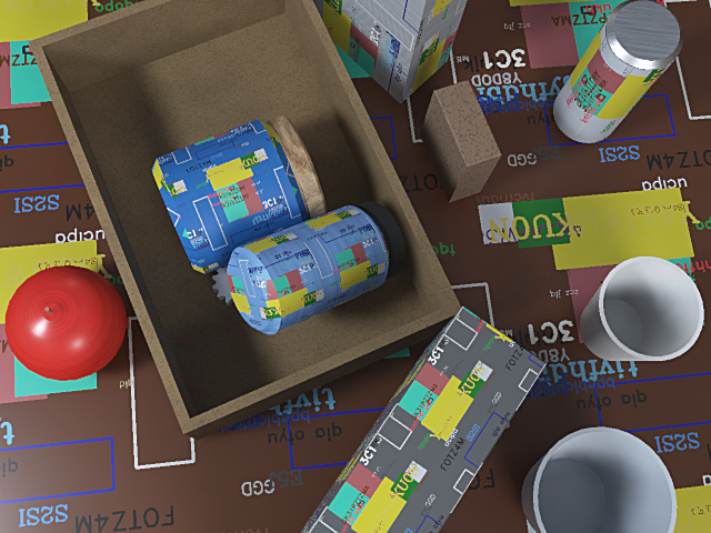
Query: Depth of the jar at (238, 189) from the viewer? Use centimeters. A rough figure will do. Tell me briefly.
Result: The jar at (238, 189) appears at a camera distance of 57cm.
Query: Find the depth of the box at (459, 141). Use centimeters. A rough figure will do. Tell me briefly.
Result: The box at (459, 141) lies at roughly 60cm from the camera.
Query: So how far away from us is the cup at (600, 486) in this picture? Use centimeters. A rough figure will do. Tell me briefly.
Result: From the viewpoint of this photo, the cup at (600, 486) is 62cm away.
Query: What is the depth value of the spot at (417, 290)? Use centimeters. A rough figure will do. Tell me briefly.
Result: The spot at (417, 290) is at a depth of 65cm.
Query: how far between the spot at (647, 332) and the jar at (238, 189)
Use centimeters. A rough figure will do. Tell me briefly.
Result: The Euclidean distance from the spot at (647, 332) to the jar at (238, 189) measures 32cm.
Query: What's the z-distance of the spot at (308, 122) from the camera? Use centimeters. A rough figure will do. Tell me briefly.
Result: The camera is separated from the spot at (308, 122) by 68cm.
